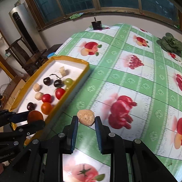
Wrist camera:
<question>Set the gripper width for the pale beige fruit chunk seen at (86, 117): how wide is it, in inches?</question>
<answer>0.9in</answer>
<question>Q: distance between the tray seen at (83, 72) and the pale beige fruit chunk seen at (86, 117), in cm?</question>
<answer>15.6cm</answer>
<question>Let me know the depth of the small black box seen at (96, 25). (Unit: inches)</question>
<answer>15.0in</answer>
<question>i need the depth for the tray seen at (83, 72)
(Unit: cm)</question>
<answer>23.9cm</answer>
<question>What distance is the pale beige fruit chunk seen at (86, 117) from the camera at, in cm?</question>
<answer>11.5cm</answer>
